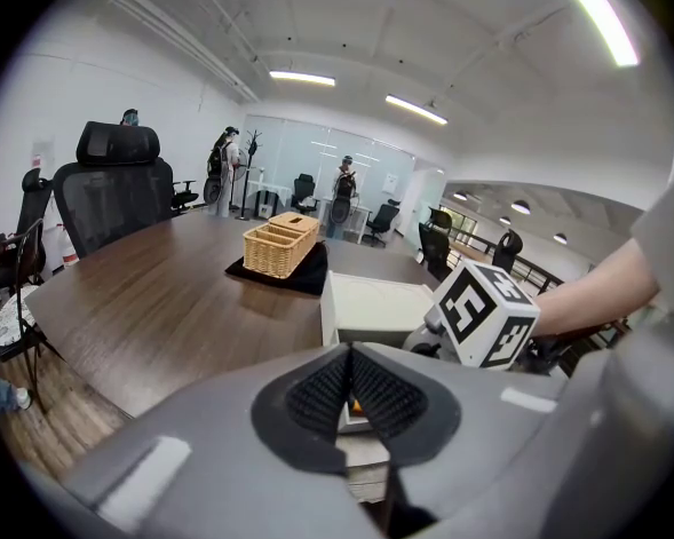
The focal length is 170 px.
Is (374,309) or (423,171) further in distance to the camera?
(423,171)

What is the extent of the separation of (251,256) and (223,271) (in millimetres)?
77

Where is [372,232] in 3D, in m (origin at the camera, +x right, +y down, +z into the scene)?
(0.785, -0.812, 3.710)

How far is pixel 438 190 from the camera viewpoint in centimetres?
359.5

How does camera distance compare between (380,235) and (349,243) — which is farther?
(380,235)

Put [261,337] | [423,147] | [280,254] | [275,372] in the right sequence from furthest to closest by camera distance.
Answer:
[423,147] > [280,254] > [261,337] > [275,372]

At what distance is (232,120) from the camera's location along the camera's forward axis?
2737 mm

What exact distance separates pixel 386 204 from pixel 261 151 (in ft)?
10.157

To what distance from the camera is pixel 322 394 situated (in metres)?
0.076

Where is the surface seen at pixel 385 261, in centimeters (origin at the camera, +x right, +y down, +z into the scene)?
(20.5, -3.4, 71.7)

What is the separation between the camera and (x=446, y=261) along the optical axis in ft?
4.639

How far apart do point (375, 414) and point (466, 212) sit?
4.841 metres

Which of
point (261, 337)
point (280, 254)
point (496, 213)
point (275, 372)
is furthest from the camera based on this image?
point (496, 213)

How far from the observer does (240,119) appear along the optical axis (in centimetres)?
292.3

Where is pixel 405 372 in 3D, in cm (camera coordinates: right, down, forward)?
(2.9, 4.4, 6.5)

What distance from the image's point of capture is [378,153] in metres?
3.266

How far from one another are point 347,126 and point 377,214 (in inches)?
82.28

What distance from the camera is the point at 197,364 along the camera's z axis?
183 mm

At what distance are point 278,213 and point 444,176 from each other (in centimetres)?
402.0

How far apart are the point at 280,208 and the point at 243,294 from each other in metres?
3.524

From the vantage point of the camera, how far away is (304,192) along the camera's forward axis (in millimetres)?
3505

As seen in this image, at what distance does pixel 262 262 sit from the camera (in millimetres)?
396

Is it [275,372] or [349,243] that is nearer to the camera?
[275,372]
